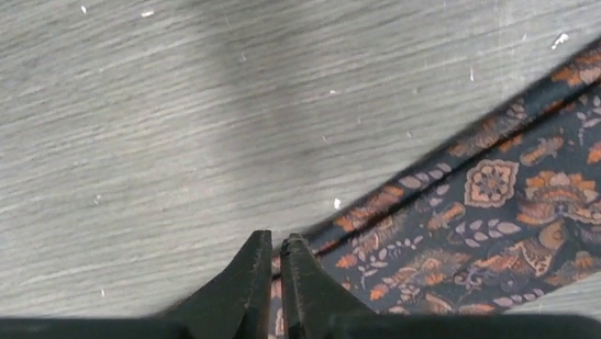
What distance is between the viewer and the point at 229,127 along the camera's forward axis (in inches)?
6.50

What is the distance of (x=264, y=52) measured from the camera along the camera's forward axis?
0.153 meters

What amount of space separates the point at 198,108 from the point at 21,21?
6.5 centimetres

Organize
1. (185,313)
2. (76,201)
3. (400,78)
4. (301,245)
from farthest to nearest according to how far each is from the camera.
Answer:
1. (76,201)
2. (400,78)
3. (301,245)
4. (185,313)

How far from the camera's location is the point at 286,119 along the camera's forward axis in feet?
0.531

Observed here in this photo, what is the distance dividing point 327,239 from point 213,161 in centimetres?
5.1

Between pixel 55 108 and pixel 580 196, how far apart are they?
0.184 metres

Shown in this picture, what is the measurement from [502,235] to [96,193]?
152 millimetres

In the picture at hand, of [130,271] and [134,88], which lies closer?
[134,88]

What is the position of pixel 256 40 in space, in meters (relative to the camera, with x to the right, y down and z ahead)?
(-0.014, -0.041, 0.151)

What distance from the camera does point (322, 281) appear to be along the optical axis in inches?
3.93

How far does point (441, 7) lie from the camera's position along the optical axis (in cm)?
14.2

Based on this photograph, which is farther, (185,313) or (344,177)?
(344,177)

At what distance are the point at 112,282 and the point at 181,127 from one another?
82mm

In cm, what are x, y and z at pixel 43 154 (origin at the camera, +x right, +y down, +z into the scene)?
(-9.8, -0.6, 17.7)

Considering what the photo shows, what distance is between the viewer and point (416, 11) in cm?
14.3

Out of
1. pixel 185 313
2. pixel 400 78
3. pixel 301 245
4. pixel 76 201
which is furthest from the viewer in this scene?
pixel 76 201

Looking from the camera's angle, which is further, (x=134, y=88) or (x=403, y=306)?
(x=403, y=306)

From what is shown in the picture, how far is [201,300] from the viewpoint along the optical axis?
0.291 feet

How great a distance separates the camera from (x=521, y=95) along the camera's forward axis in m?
0.150

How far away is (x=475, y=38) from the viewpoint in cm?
14.5

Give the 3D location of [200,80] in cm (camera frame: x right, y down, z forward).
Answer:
(-3.4, -3.0, 15.9)

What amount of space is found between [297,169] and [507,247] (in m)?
0.080
